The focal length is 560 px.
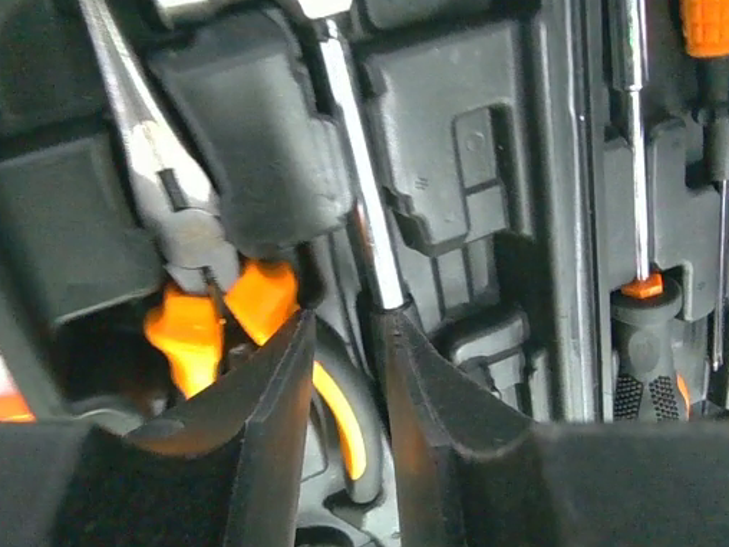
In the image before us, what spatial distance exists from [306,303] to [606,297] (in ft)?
0.309

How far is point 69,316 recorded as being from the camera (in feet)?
0.428

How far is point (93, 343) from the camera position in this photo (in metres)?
0.146

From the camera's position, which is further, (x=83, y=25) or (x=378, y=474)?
(x=378, y=474)

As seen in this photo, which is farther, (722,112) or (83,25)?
(722,112)

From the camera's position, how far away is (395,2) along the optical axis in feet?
0.475

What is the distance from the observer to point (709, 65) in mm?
168

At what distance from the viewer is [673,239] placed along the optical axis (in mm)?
187

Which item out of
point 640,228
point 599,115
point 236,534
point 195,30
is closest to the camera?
point 236,534

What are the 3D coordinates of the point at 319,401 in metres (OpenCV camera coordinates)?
(-0.014, 0.039, 0.171)

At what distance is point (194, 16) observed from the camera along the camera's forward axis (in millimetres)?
117

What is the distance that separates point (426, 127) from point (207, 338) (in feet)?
0.257

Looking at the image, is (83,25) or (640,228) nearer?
(83,25)

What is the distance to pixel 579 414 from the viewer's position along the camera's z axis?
0.191 metres

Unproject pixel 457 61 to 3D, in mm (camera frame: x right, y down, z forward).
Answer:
(23, -54, 139)

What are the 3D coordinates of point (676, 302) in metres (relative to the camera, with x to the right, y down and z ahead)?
(0.105, 0.010, 0.187)

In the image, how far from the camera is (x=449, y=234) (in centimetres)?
15.7

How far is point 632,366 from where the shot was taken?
19.9cm

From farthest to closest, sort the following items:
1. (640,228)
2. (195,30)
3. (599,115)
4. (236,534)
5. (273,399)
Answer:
1. (640,228)
2. (599,115)
3. (195,30)
4. (273,399)
5. (236,534)

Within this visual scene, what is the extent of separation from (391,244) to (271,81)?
0.183 ft

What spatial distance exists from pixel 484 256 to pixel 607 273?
1.51 inches

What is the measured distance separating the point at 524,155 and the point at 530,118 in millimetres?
10

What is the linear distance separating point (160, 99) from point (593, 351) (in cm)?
14.9
